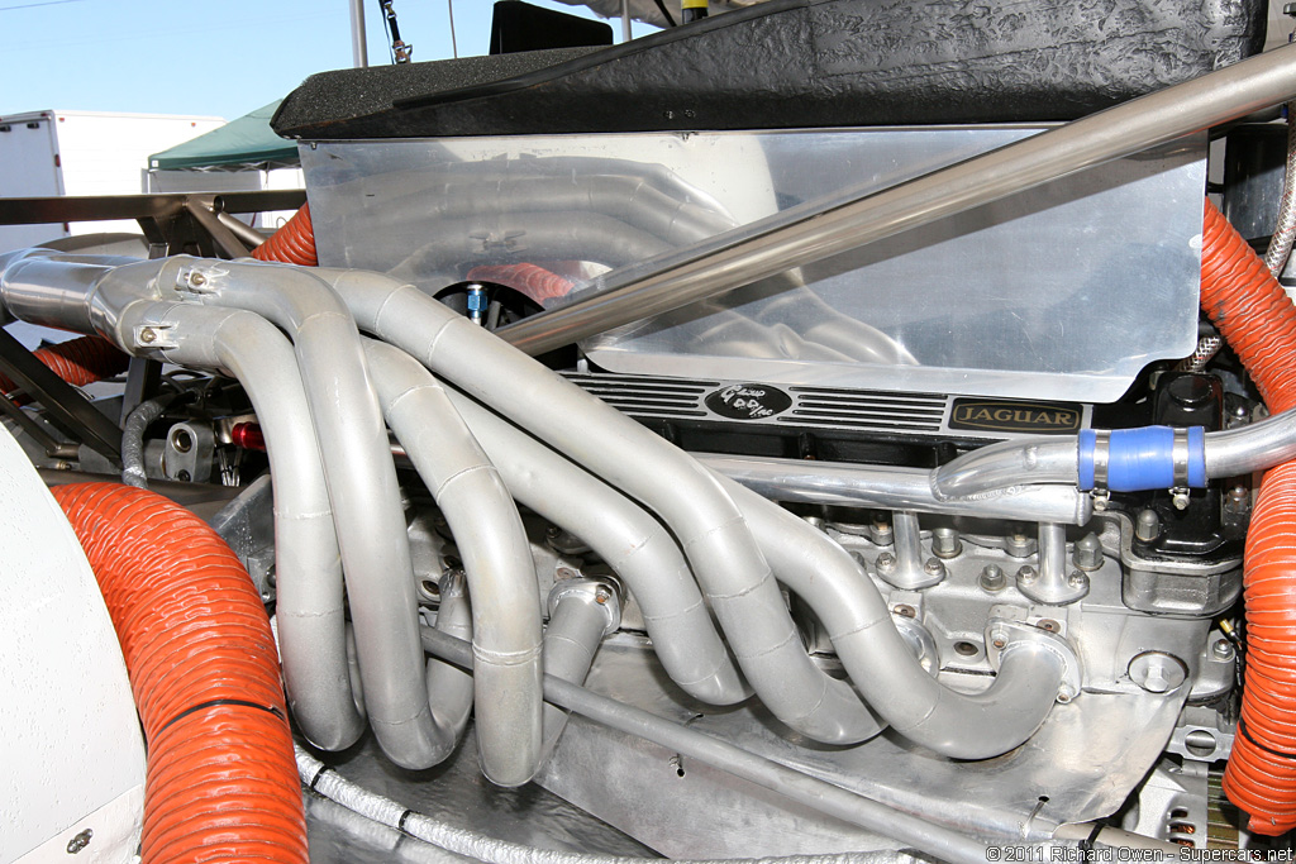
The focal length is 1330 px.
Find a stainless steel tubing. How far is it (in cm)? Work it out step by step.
Location: (638, 480)
Opposite edges: (323, 270), (878, 728)
Size in the image = √((878 − 323)² + (728 − 270)²) = 720 px
True size ≈ 56.2 cm
Depth = focal length × true size / size in the image = 1330 × 56.2 / 720 = 103.8 cm
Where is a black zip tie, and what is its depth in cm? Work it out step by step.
Location: (218, 705)
Opposite edges: (157, 731), (277, 709)
Size in the image = √((277 − 157)² + (731 − 709)²) = 122 px
True size ≈ 8.8 cm
Depth = focal length × true size / size in the image = 1330 × 8.8 / 122 = 95.9 cm
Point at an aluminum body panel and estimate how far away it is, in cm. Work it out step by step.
Location: (827, 315)
Opposite edges: (315, 199), (1196, 289)
Size in the image = √((1196 − 315)² + (289 − 199)²) = 886 px
True size ≈ 74.6 cm
Depth = focal length × true size / size in the image = 1330 × 74.6 / 886 = 112.0 cm
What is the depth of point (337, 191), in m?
1.279
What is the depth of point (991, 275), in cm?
108.2
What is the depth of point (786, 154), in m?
1.107
